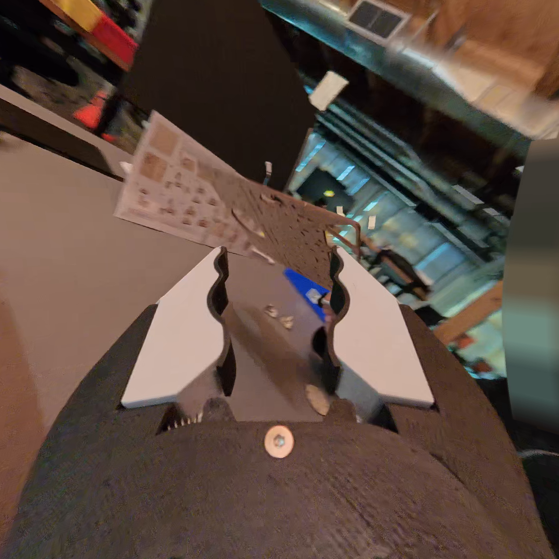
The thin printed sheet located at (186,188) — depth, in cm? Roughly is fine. 45 centimetres.
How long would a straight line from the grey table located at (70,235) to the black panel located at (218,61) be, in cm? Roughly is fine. 37 centimetres.
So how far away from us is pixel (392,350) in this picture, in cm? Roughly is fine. 7 centimetres.
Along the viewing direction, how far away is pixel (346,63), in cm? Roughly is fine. 432 centimetres.
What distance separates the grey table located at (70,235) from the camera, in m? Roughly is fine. 0.29 metres.
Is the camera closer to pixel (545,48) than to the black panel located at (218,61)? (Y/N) N.
